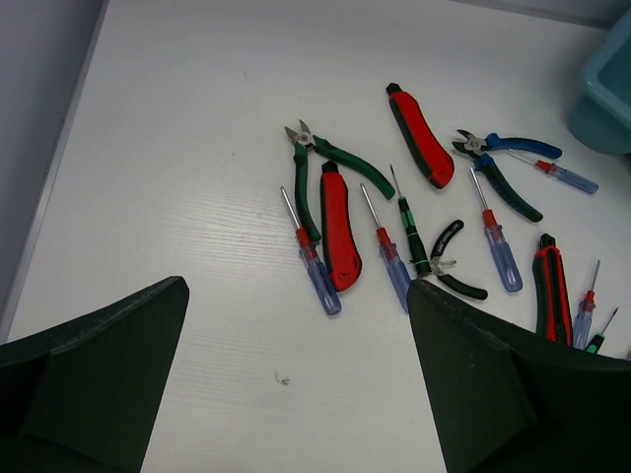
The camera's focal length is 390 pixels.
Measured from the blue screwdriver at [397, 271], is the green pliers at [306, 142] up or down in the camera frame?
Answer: up
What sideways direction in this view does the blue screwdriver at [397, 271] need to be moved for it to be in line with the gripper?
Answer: left
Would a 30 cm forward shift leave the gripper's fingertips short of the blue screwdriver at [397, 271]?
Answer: no
